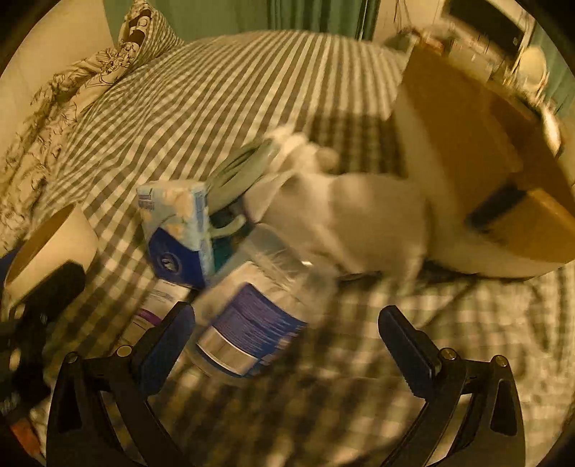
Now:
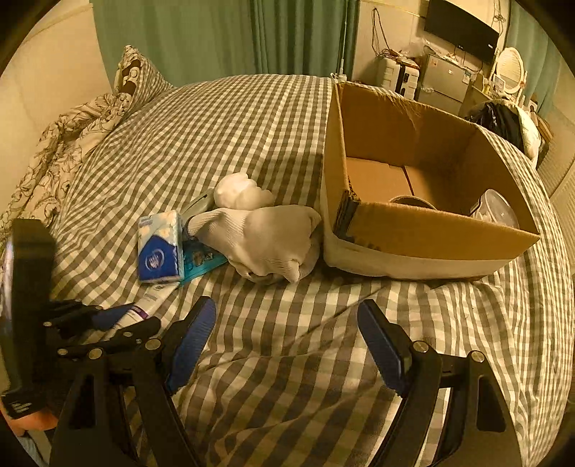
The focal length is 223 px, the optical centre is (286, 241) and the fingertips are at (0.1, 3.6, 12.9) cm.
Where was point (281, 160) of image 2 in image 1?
[336, 119]
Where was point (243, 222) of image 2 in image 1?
[328, 193]
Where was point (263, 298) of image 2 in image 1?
[341, 302]
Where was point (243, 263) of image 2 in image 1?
[331, 254]
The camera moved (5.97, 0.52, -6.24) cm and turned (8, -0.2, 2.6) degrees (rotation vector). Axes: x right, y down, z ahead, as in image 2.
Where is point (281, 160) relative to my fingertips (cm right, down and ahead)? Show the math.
In image 1: (336, 119)
Lens distortion: too large to triangulate
Depth ≈ 30.1 cm
Right of the camera ≈ -0.7 cm
Down from the camera ≈ -11.4 cm
Offset = (right, down, depth) - fingertips = (-0.7, -11.4, 30.1) - (0.1, 3.6, 12.9) = (-0.8, -15.0, 17.2) cm
Between the fingers? no
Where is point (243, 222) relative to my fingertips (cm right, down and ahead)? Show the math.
In image 1: (328, 193)
Lens distortion: small
With the camera's turn undone = (328, 193) rotated by (-8, 0.2, -2.6) degrees = (326, 223)
Parallax in x = 326 - 243 = 83 px
Pixels from centre = 326 - 286 = 40 px
Depth = (focal length · move right - pixels from centre · move ahead) / parallax = (223 · 5.97 - 40 · (-6.24)) / 83 = (1331.31 - (-249.6)) / 83 = 1580.91 / 83 = 19.0 cm
Right of the camera = (x - centre x) · depth / focal length = (243 - 286) · 19.0 / 223 = -3.7 cm
Down from the camera = (y - centre y) · depth / focal length = (222 - 241) · 19.0 / 223 = -1.6 cm
Offset = (right, down, depth) - fingertips = (-3.7, -1.6, 19.0) - (0.1, 3.6, 12.9) = (-3.8, -5.2, 6.1) cm
Between the fingers? no
